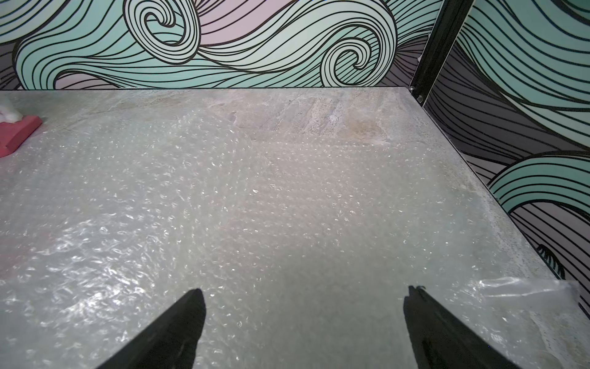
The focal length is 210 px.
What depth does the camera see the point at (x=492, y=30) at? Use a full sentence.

From the look of it, the point at (x=492, y=30) is 0.30m from the camera.

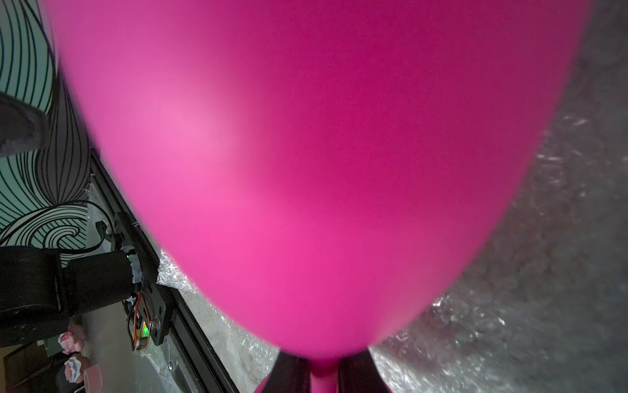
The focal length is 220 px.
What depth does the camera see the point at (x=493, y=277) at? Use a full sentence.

From the look of it, the point at (x=493, y=277) is 0.09m from the camera.

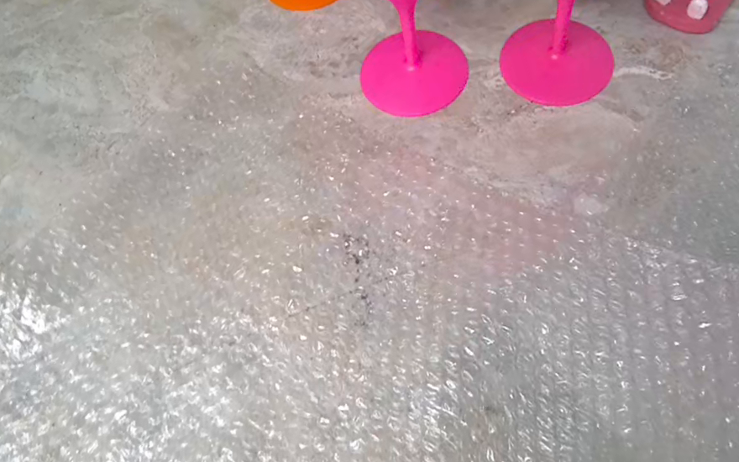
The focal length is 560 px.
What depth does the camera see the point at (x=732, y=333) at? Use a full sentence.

From the look of it, the point at (x=732, y=333) is 0.28m from the camera.

